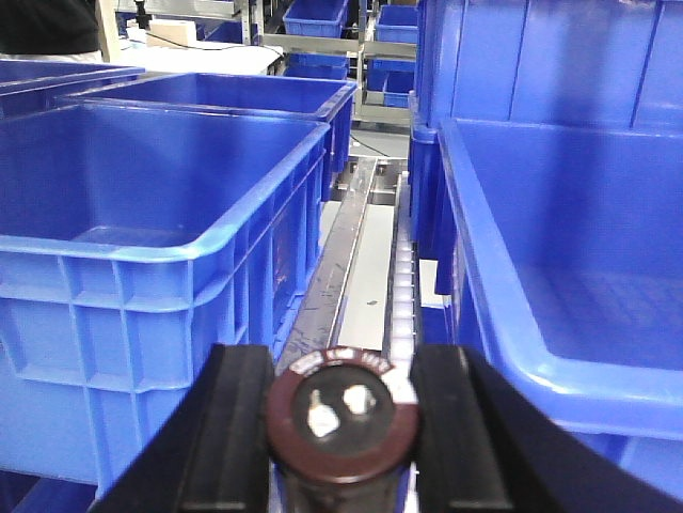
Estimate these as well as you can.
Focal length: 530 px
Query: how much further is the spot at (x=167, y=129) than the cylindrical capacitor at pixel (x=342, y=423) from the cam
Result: ~53.1cm
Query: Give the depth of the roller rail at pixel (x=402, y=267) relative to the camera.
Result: ~63.4cm
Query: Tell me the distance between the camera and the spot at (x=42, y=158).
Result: ~55.5cm
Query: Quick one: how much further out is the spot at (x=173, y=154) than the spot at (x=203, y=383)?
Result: ~53.6cm
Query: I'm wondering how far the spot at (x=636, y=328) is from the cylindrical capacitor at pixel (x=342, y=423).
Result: ~49.6cm
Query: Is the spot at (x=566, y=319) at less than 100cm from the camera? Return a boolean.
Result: true
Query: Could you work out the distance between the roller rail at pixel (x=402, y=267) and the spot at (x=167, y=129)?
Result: ~32.3cm
